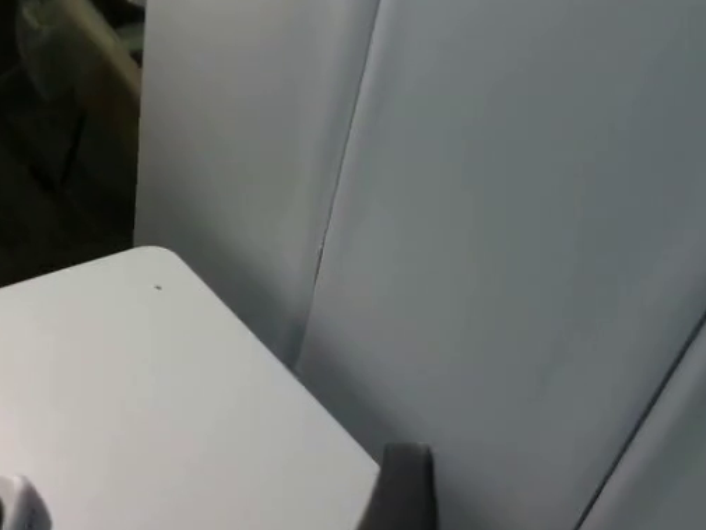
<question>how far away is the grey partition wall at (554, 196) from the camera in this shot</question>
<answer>about 0.668 meters</answer>
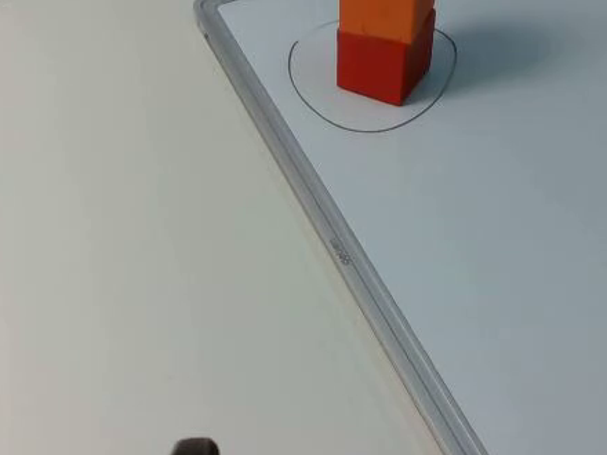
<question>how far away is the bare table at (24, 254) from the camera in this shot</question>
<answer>about 0.509 meters</answer>
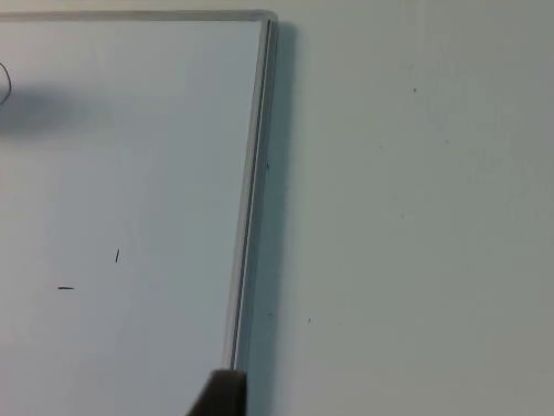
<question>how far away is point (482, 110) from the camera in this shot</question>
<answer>about 0.582 meters</answer>
